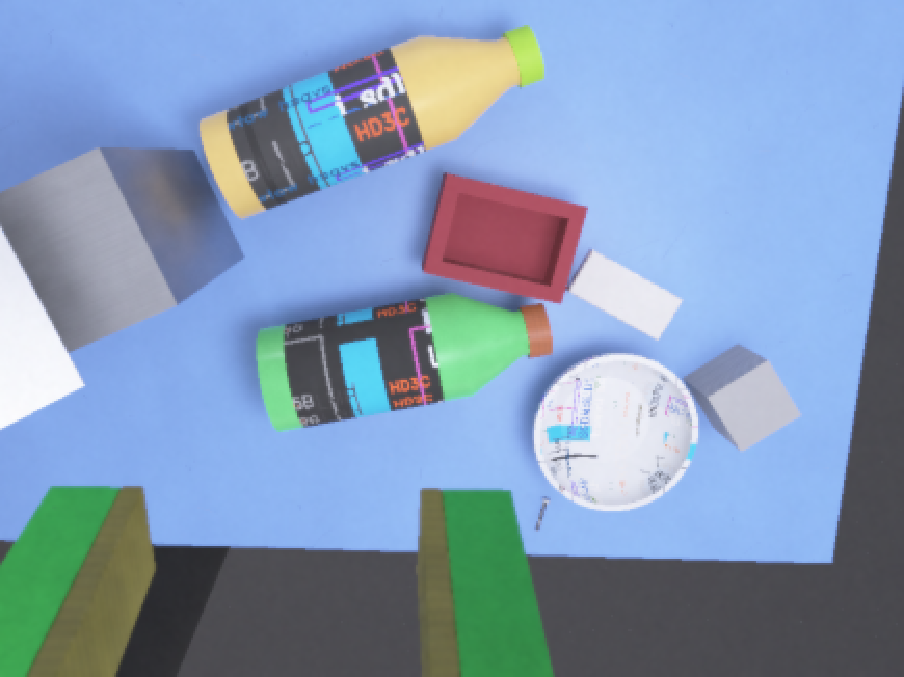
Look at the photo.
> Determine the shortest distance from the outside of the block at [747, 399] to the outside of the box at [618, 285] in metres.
0.032 m
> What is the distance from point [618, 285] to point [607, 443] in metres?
0.101 m
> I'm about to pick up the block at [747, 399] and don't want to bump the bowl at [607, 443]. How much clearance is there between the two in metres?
0.005 m
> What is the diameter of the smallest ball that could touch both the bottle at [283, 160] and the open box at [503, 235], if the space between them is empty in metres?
0.016 m
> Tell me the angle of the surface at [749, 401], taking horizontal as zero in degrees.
0°
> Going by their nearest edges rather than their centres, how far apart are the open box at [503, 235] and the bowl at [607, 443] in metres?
0.038 m
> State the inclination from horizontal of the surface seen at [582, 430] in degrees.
0°
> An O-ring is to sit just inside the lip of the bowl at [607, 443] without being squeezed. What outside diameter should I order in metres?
0.090 m
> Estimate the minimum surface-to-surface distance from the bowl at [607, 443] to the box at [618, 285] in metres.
0.015 m
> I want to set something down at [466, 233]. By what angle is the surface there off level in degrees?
0°
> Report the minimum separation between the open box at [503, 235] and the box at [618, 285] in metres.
0.007 m
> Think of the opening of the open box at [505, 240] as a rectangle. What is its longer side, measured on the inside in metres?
0.063 m
